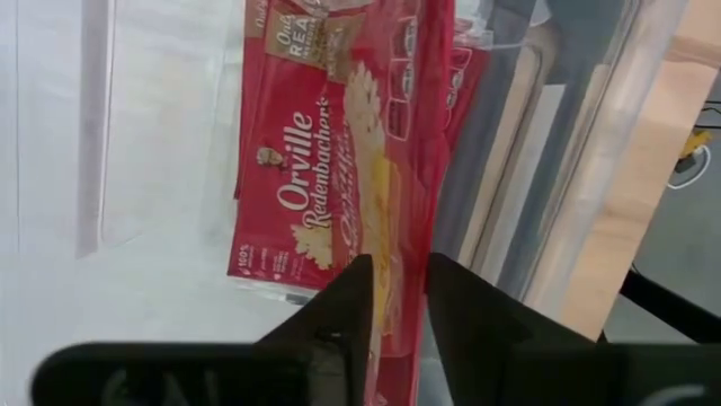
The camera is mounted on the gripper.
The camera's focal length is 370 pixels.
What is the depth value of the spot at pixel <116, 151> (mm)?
234 mm
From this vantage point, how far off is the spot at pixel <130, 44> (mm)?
217 mm
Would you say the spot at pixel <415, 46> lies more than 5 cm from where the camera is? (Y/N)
Y
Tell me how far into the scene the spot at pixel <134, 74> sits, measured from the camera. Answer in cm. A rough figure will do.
22 cm
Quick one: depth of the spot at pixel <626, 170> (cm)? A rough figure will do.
29 cm
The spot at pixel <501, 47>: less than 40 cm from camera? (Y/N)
Y
